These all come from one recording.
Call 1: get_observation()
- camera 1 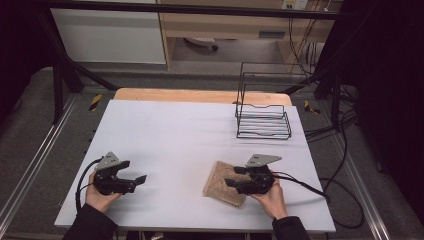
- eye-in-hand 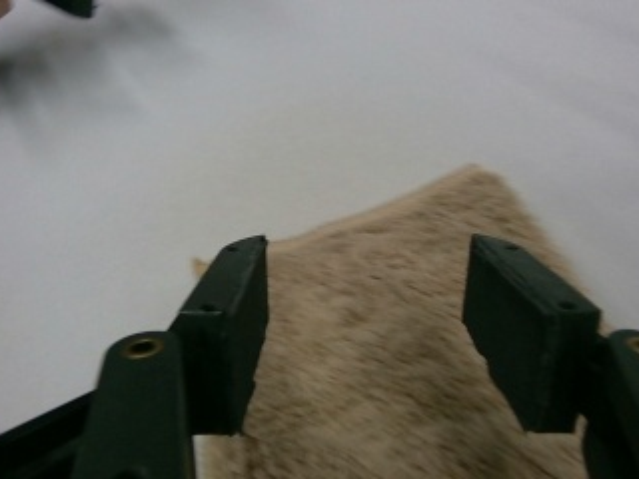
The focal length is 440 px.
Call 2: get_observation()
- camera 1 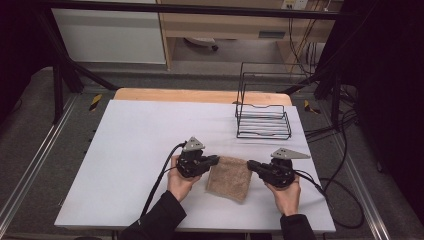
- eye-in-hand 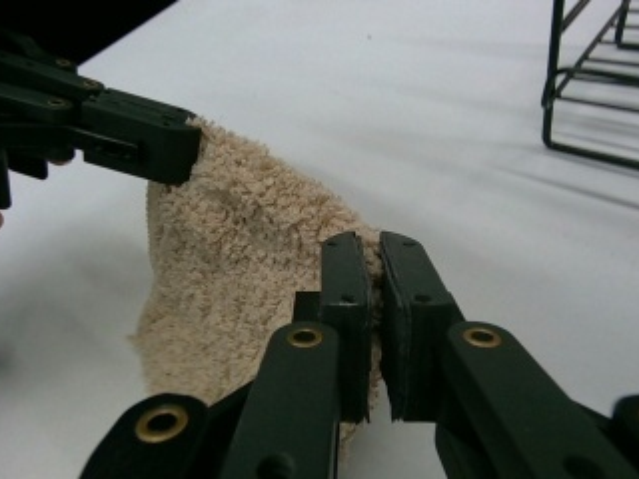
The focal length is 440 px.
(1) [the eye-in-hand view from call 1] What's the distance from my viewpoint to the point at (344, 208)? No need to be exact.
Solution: 196 millimetres
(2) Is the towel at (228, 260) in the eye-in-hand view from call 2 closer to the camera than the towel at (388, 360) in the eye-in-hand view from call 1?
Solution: no
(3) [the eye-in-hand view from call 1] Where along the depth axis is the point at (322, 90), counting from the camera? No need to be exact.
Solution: 251 millimetres
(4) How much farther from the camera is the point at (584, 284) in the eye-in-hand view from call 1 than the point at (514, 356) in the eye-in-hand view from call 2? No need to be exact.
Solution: 91 millimetres
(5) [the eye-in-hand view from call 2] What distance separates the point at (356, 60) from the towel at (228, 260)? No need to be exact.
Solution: 254 millimetres
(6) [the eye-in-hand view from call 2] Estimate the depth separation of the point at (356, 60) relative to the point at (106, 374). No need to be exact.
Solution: 133 millimetres
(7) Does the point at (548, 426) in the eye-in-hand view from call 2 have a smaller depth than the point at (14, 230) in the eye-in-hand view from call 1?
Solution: yes
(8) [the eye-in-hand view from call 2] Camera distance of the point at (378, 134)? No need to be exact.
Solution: 287 millimetres
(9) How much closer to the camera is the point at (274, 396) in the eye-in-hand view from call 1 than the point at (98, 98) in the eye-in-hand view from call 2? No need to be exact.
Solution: 22 millimetres
